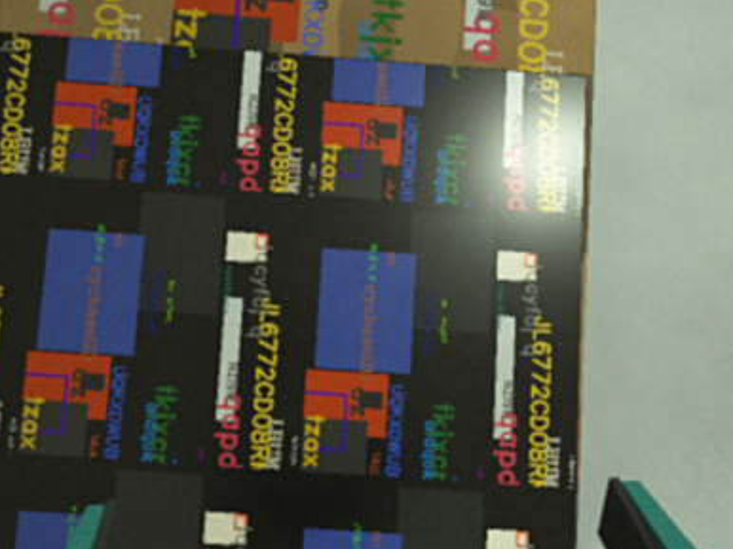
<question>How far off is pixel <185, 21> from the fingertips in each gripper direction? I need it in centimeters. Return JSON. Count right and down and forward as positive.</question>
<answer>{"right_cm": -5.4, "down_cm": -4.9, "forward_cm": 22.7}</answer>
<question>how far ahead of the gripper tips is the box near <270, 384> along its axis
I need it in centimeters. Return JSON.</question>
<answer>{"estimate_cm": 10.9}</answer>
<question>Relative to my fingertips, how far to the side is the box? I need it in centimeters. Return JSON. Positive means right.</question>
<answer>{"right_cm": -1.9}</answer>
